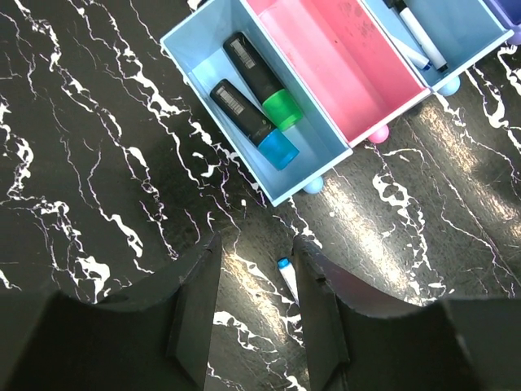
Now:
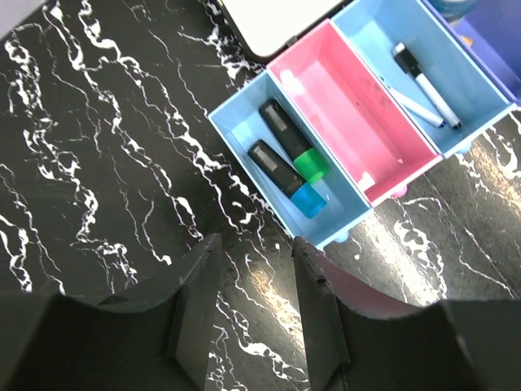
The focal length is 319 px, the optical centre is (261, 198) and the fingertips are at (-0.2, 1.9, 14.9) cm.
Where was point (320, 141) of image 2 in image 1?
[297, 77]
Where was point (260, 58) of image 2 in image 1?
out of view
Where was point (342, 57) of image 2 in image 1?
out of view
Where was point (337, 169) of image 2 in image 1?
[313, 109]
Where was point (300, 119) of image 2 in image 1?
[274, 52]
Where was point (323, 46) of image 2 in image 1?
out of view
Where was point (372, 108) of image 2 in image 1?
[351, 46]
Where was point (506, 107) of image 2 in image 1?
[501, 35]
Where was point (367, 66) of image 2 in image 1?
out of view
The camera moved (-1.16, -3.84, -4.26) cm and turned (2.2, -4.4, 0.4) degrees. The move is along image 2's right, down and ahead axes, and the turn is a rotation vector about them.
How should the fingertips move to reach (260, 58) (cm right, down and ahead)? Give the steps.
Match in image 1: out of view, so can't triangulate
Depth ≈ 35.3 cm
Right of the camera = (x - centre x) × depth / focal length = (260 - 261) × 35.3 / 319 = -0.1 cm
Down from the camera = (y - centre y) × depth / focal length = (58 - 198) × 35.3 / 319 = -15.5 cm
From the fingertips = (right, down, depth) - fingertips = (-0.1, -15.5, 35.3) - (-0.2, 1.9, 14.9) = (0.1, -17.4, 20.4) cm
Between the fingers? no
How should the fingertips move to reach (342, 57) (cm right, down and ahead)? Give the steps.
Match in image 1: out of view, so can't triangulate
Depth ≈ 31.9 cm
Right of the camera ≈ 8.2 cm
Down from the camera ≈ -14.3 cm
From the fingertips = (right, down, depth) - fingertips = (8.2, -14.3, 31.9) - (-0.2, 1.9, 14.9) = (8.4, -16.2, 17.0) cm
Between the fingers? no
